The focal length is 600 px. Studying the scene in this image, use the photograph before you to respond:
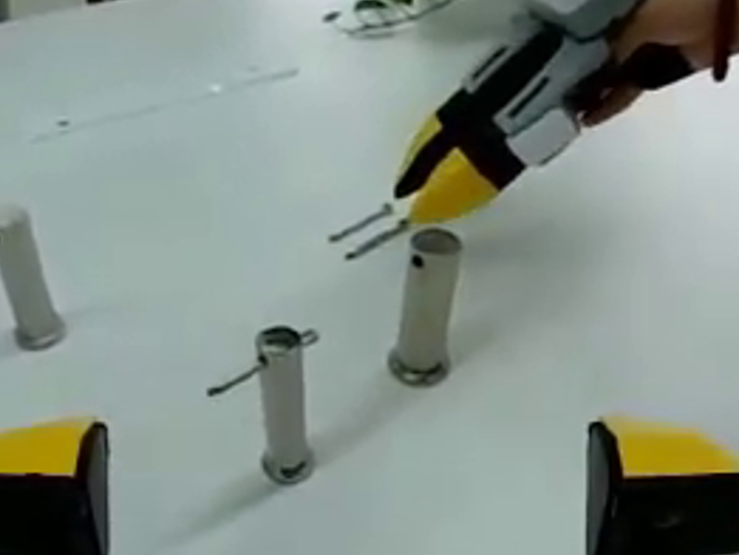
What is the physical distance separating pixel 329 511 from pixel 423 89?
0.463 m

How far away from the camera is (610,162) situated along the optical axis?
44.6 cm

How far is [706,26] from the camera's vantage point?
9.01 inches

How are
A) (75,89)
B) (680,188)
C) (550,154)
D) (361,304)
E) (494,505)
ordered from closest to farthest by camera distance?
1. (494,505)
2. (550,154)
3. (361,304)
4. (680,188)
5. (75,89)

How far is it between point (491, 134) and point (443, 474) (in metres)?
0.158

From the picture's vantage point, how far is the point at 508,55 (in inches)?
11.47

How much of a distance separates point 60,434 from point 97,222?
26.7 cm

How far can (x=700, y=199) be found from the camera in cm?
39.8

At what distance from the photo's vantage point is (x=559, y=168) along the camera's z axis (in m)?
0.429

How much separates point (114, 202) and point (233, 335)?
0.152 metres

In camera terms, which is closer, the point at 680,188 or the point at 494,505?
the point at 494,505

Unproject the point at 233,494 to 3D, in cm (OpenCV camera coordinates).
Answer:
(-4.6, 7.8, 19.8)

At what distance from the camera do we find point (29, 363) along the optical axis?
235mm

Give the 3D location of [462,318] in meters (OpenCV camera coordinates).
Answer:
(0.044, 0.020, 0.284)

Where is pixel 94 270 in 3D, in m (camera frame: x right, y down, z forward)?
(-0.144, 0.000, 0.295)

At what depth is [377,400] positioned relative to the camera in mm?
240

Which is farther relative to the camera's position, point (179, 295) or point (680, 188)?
point (680, 188)

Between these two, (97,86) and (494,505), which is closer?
(494,505)

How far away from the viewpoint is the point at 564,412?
0.775 ft

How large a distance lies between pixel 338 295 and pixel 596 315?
5.11 inches

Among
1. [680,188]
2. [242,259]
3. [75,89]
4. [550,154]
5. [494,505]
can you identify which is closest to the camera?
[494,505]

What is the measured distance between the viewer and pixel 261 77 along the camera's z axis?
0.573m

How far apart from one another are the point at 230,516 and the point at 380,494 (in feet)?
0.170
